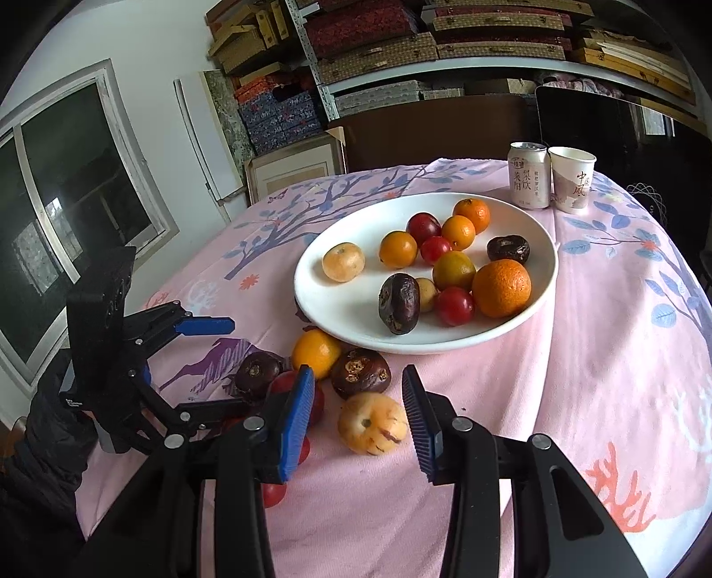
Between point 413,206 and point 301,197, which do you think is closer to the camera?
point 413,206

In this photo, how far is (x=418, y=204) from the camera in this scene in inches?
13.41

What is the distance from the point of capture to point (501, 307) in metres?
0.170

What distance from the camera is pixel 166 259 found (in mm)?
1130

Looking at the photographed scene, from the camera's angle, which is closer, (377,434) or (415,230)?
(377,434)

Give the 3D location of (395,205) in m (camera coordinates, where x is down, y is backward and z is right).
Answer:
(-0.130, -0.346, 0.050)

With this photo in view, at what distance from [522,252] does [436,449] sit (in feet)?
0.694

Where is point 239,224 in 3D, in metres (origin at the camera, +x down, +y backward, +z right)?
(-0.184, -0.578, -0.276)

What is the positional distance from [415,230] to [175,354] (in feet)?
1.059

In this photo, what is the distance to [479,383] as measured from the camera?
0.168 m

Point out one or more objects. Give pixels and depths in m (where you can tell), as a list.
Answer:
- pale yellow fruit (373,429): 0.140 m
- white plate (356,222): 0.338 m
- pink tablecloth (601,356)

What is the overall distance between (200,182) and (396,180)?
4.085 feet

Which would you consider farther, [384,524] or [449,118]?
[449,118]

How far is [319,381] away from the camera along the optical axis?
8.15 inches

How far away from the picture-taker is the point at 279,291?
317mm

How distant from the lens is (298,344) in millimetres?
204

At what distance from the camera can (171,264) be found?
115.9cm

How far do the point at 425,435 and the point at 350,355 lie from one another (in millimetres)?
123
